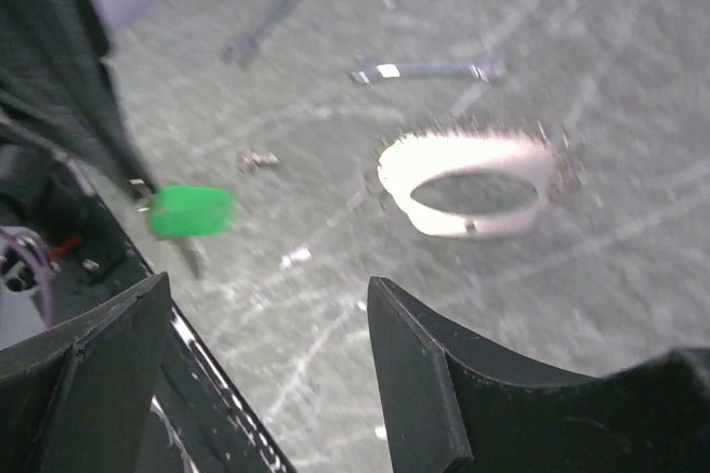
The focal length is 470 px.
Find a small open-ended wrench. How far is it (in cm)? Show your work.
Position in the image: (487, 69)
Edges: (353, 71), (506, 69)
Apparent size = √((506 − 353)² + (71 − 69)²) = 153 px
Physical size ≈ 16.7 cm
Distance from the camera = focal length × physical size / apparent size = 470 × 16.7 / 153 = 51.3 cm
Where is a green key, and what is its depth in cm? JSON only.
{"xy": [192, 212], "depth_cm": 19.7}
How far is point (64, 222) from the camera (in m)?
0.525
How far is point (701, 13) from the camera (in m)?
0.462
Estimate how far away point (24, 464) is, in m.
0.067
